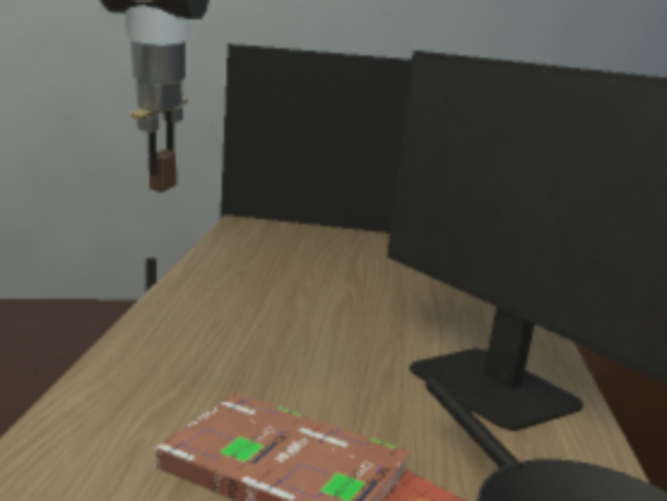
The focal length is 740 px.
| deeper object, the book seen at (282,463) vs the monitor seen at (571,215) | The monitor |
| depth to the spot at (624,369) | 1554 mm |
| the book seen at (282,463) distance from the spot at (290,497) | 63 mm |
